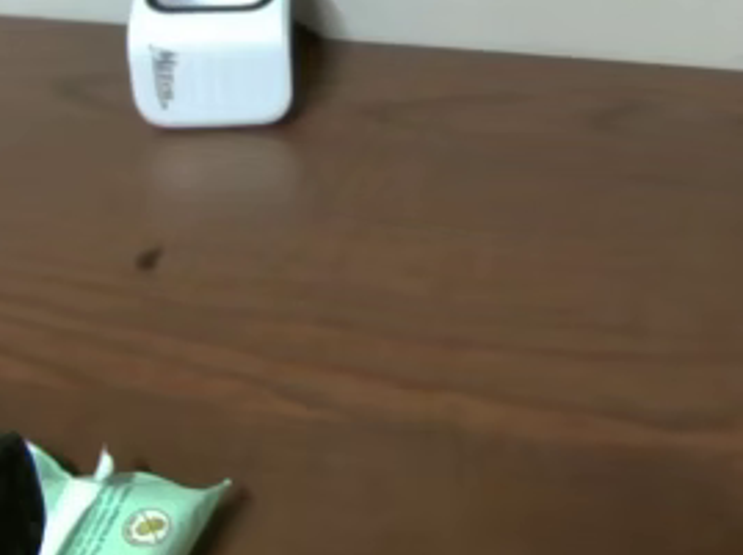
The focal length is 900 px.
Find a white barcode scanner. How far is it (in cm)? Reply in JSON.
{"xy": [211, 17], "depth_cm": 49.0}
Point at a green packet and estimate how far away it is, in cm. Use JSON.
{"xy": [125, 520], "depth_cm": 25.5}
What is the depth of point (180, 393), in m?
0.335
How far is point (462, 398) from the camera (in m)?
0.337
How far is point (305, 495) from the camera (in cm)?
29.8
